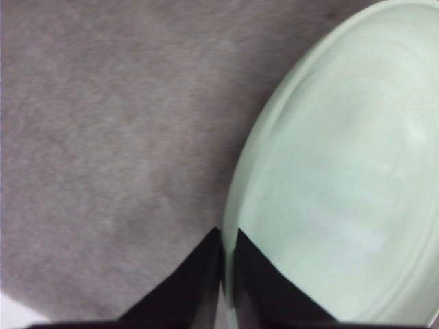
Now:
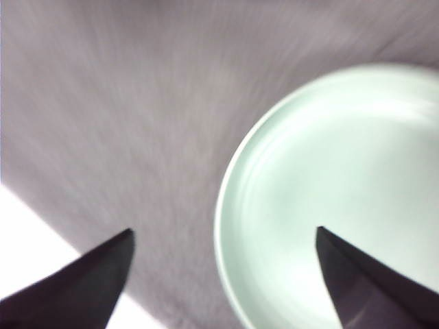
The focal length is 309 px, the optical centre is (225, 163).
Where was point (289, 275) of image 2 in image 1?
hidden
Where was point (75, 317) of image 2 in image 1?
on the gripper
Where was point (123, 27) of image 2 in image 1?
out of view
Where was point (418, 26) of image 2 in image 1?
out of view
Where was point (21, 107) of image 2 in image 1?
out of view
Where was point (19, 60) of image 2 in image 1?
out of view
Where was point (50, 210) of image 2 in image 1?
out of view
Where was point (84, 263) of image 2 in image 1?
on the gripper
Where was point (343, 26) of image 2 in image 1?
out of view
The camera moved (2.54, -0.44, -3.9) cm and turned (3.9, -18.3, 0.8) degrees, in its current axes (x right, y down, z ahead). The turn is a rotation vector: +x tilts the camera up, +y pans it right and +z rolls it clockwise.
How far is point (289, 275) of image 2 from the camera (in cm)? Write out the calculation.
Match in image 1: hidden, so can't triangulate
Depth ≈ 21.7 cm
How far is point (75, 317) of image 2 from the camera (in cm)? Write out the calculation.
Match in image 1: it moves with the camera, so can't triangulate
Depth ≈ 8.3 cm
